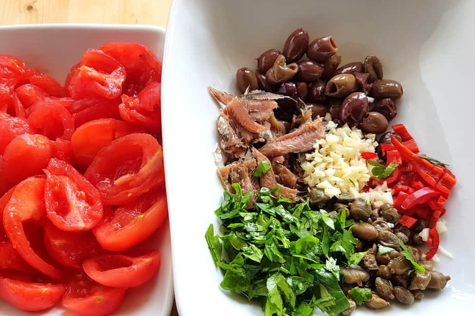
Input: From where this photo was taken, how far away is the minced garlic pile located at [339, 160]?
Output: ~41.4 cm.
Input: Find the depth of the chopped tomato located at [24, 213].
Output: ~36.3 cm.
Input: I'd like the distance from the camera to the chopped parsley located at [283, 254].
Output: ~36.3 cm.
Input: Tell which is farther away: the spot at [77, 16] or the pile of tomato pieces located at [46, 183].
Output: The spot at [77, 16].
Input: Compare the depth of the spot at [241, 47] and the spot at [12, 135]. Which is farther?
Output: The spot at [241, 47].
